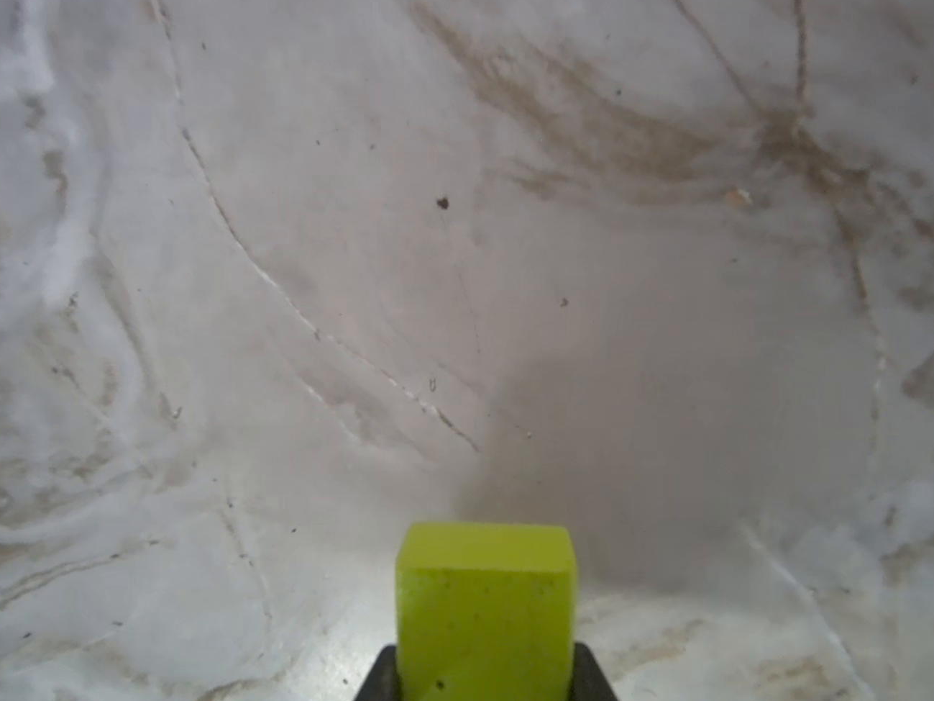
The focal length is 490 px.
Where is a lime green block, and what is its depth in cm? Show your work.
Location: (484, 581)
Opposite edges: (400, 677), (569, 677)
Span in pixels = 569 - 400 = 169 px
True span ~ 2.8 cm
Distance from the camera = focal length * true span / span in pixels = 490 * 2.8 / 169 = 8.1 cm
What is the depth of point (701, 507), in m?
0.110
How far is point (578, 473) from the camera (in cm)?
11.3
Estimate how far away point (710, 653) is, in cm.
11.3
